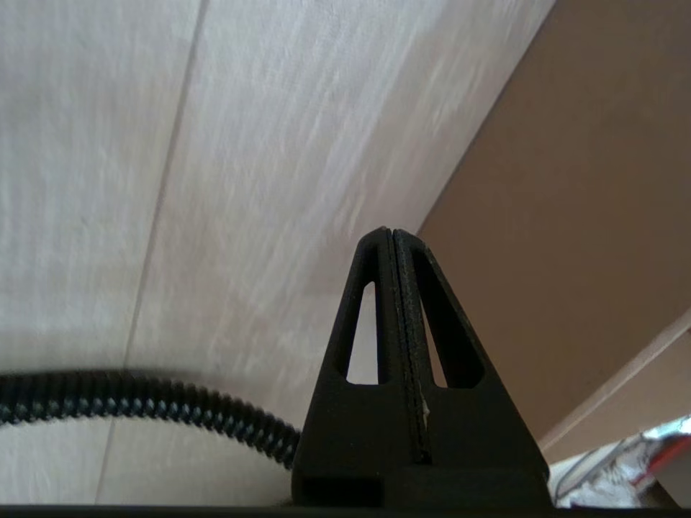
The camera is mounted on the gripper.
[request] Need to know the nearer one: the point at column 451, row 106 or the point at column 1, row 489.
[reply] The point at column 451, row 106 is closer to the camera.
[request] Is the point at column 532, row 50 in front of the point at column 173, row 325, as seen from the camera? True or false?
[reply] true
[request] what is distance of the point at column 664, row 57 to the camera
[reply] Around 0.151 meters.
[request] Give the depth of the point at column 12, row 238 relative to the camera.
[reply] Its depth is about 0.167 meters.
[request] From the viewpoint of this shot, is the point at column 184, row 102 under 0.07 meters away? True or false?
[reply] false
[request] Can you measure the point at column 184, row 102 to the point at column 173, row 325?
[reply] It comes to 0.113 meters.
